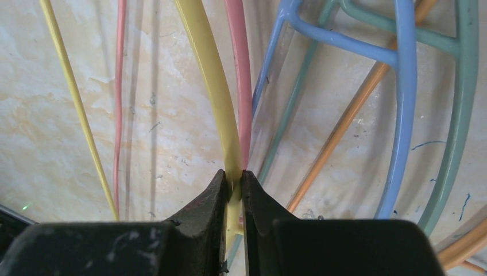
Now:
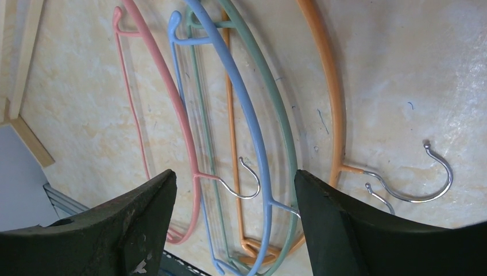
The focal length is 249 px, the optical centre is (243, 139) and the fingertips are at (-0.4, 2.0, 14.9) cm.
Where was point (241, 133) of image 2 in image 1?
[321, 182]
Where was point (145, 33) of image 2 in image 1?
out of view
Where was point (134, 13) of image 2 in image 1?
out of view
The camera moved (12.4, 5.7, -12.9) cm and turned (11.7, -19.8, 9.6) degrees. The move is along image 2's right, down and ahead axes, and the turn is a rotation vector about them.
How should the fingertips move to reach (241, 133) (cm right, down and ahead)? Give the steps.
In image 1: (321, 182)
Lens distortion: small
Without the rotation = (321, 182) rotated by (-11.7, 19.8, -9.6) degrees = (454, 226)
Parallax in x = 454 - 241 = 213 px
Pixels from centre = 454 - 243 = 211 px
Depth = (focal length * move right - pixels from centre * move ahead) / parallax = (249 * 12.4 - 211 * (-12.9)) / 213 = (3087.6 - (-2721.9)) / 213 = 5809.5 / 213 = 27.3 cm
Right of the camera = (x - centre x) * depth / focal length = (241 - 243) * 27.3 / 249 = -0.2 cm
Down from the camera = (y - centre y) * depth / focal length = (133 - 139) * 27.3 / 249 = -0.7 cm
Offset = (right, down, depth) - fingertips = (-0.2, -0.7, 27.3) - (-0.4, 2.0, 14.9) = (0.2, -2.7, 12.4) cm
Between the fingers? no
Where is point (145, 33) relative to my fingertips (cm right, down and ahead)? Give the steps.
In image 1: out of view, so can't triangulate
Depth by eye ~ 25.5 cm
Right of the camera ~ -10.2 cm
Down from the camera ~ -11.0 cm
Offset = (right, down, depth) - fingertips = (-10.2, -11.0, 25.5) - (-0.4, 2.0, 14.9) = (-9.8, -13.0, 10.6) cm
Between the fingers? no
